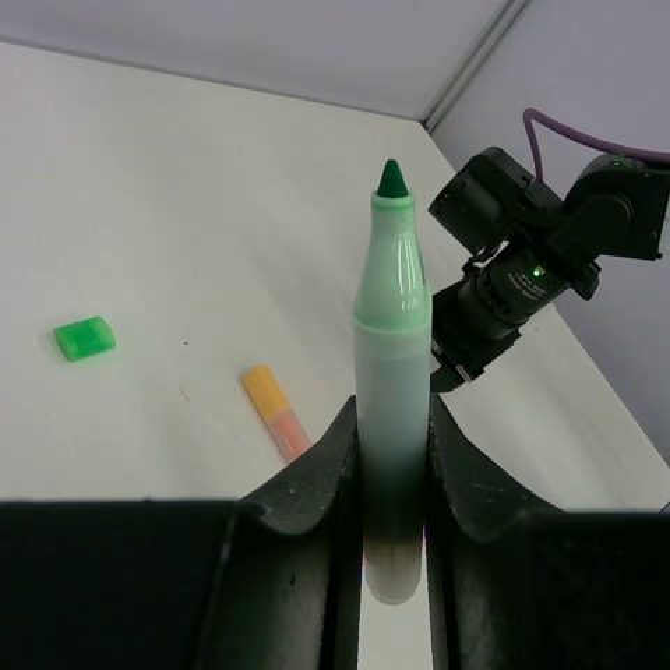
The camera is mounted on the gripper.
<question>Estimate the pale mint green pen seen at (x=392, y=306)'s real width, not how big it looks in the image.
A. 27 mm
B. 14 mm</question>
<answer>B</answer>
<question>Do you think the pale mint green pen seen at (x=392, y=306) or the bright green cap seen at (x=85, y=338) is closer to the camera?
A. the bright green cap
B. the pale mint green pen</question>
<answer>B</answer>
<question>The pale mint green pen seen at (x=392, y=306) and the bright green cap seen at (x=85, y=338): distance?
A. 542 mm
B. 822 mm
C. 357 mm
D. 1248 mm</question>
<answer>C</answer>
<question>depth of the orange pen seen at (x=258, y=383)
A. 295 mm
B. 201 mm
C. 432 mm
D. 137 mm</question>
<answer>C</answer>
